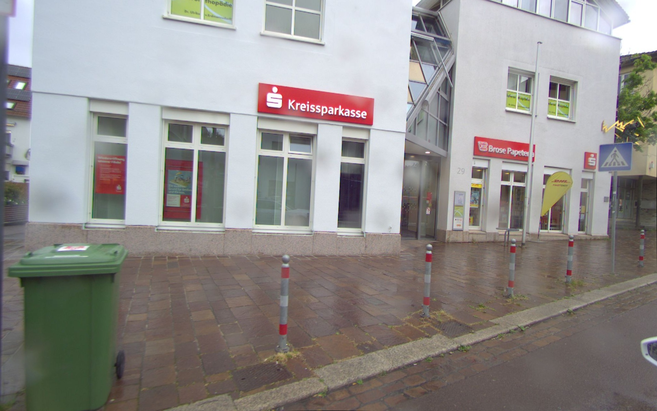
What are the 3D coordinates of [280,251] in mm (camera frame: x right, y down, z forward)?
(-1234, 1010, 8213)

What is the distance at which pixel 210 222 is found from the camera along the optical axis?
8.06 m

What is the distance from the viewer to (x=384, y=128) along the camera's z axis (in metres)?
8.81

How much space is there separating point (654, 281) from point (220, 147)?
440 inches

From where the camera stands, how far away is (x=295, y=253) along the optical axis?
8245 millimetres

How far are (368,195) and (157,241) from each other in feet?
16.7

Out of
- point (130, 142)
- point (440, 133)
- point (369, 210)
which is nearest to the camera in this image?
point (130, 142)

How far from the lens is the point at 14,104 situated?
3236cm

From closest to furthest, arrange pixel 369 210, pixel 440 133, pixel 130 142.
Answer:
1. pixel 130 142
2. pixel 369 210
3. pixel 440 133

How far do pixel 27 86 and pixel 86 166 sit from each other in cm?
181

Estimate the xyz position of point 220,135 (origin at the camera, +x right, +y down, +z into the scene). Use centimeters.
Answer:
(-264, -166, 807)

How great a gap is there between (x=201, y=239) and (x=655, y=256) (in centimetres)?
1114

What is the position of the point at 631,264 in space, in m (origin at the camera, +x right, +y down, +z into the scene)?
(7.61, 1.37, 8.53)

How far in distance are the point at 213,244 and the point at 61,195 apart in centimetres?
321

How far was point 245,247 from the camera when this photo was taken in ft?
26.3

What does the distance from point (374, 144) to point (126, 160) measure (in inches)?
228

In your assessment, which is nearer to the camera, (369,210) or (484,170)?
(369,210)

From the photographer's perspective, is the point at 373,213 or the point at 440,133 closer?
the point at 373,213

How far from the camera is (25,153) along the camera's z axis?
22.6ft

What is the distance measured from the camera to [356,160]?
29.9 ft

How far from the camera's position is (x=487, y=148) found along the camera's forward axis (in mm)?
12654

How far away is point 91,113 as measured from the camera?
7.40 meters
